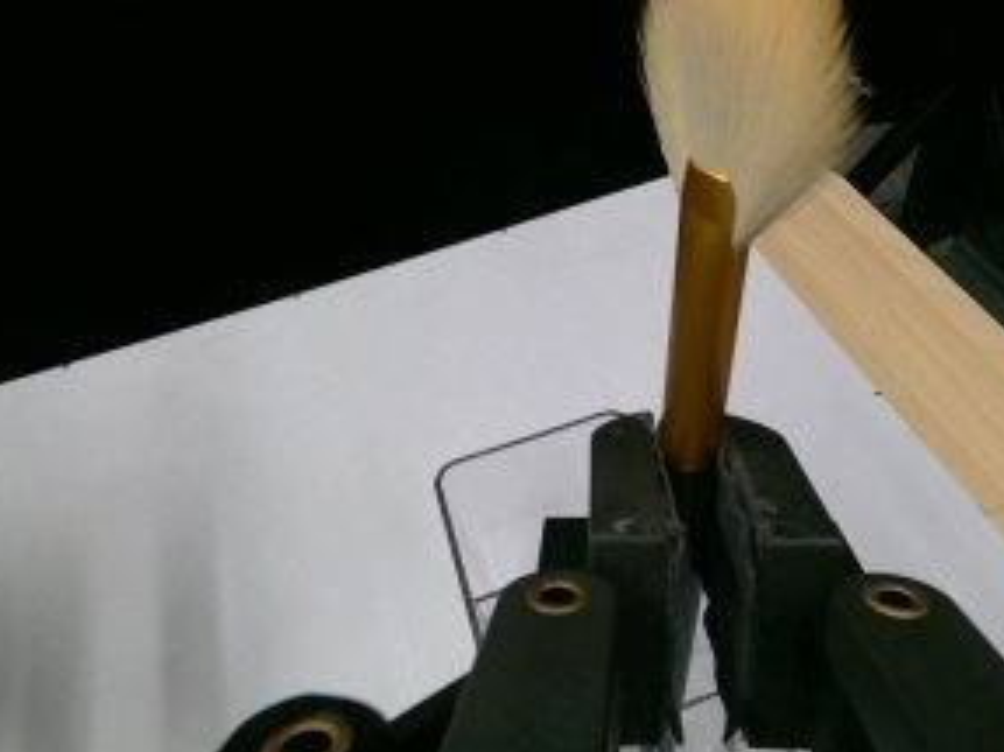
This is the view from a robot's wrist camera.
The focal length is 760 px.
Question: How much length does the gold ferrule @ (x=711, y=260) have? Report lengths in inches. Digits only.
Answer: 1.4

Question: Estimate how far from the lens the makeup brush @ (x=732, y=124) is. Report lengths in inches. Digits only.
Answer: 3.2

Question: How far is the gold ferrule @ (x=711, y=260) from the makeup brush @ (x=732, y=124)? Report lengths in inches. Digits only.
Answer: 0.6

